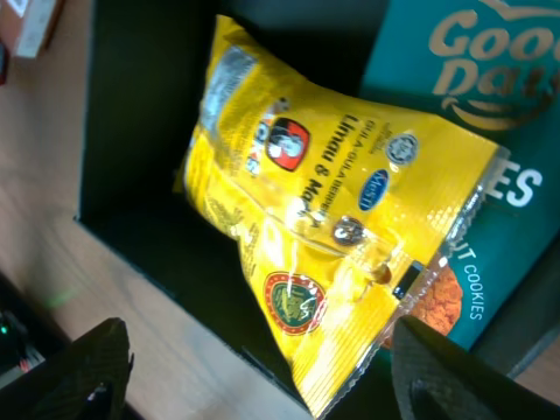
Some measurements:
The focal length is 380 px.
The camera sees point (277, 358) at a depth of 17cm.
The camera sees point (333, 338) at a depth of 14cm.
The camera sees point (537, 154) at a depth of 12cm.
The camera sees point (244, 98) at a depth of 16cm.
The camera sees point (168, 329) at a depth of 32cm.
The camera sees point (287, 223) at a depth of 14cm.
